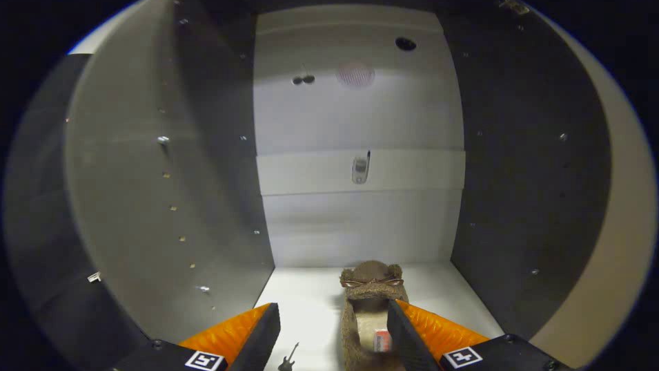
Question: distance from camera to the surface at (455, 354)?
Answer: 54 millimetres.

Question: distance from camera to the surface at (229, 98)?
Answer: 261 millimetres.

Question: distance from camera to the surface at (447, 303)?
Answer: 233 millimetres.

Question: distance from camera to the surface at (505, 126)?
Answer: 205 millimetres.

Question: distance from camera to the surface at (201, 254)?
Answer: 189 millimetres.

